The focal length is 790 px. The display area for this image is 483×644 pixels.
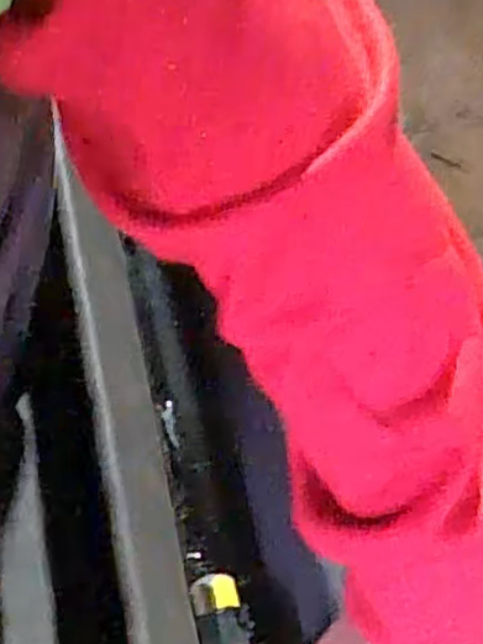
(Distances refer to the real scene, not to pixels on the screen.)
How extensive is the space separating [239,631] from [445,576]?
18.1 centimetres

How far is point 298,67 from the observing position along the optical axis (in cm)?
17.9

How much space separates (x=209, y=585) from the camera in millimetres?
366

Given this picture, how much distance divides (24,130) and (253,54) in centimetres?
18.2

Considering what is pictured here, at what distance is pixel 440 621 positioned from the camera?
209 mm

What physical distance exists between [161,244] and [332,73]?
0.058 m

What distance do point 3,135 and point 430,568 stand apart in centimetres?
23.7

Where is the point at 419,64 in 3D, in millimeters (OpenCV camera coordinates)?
(208, -300, 910)

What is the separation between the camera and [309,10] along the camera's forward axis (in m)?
0.172

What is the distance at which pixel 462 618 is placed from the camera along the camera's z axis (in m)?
0.207

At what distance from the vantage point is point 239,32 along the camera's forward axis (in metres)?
0.170

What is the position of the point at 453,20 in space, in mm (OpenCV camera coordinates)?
(263, -374, 964)

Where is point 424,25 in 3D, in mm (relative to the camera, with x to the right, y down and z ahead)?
(225, -365, 960)

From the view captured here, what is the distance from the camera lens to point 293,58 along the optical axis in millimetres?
178

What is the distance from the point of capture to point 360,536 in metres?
0.205

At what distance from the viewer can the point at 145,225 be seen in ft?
0.625
